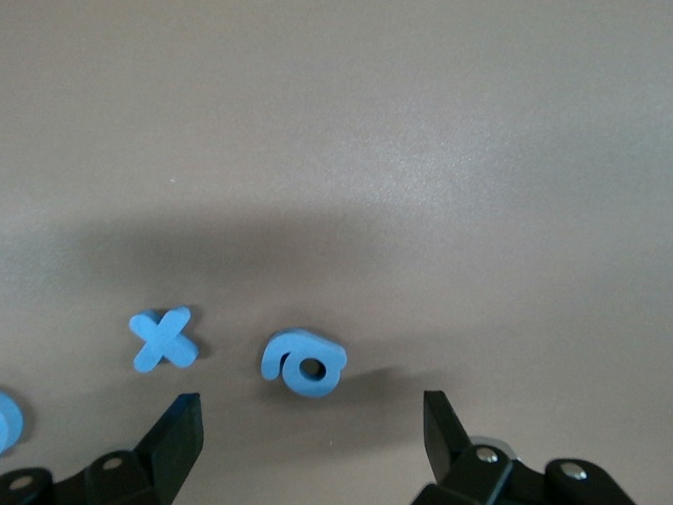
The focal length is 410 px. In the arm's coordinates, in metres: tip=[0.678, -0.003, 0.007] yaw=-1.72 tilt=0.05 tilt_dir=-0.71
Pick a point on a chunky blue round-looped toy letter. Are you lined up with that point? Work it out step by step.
Chunky blue round-looped toy letter: pixel (292, 346)
Spot straight below the gripper: (312, 395)
Error right in the picture ≈ -0.007 m
Error up in the picture ≈ 0.021 m
Picture right, in the arm's axes = (cos(yaw), sin(yaw)) = (cos(-1.72), sin(-1.72)) = (-0.149, -0.989)
Picture up, in the arm's axes = (-sin(yaw), cos(yaw)) = (0.989, -0.149)
Move = error right × picture right + error up × picture up = -0.007 × (-0.149, -0.989) + 0.021 × (0.989, -0.149) = (0.022, 0.004) m
New position = tip + move = (0.678, -0.003) + (0.022, 0.004) = (0.700, 0.001) m
Distance to move = √(0.022² + 0.004²) = 0.022 m
Lined up (within 0.02 m)? 0.022 ≥ 0.02, so no
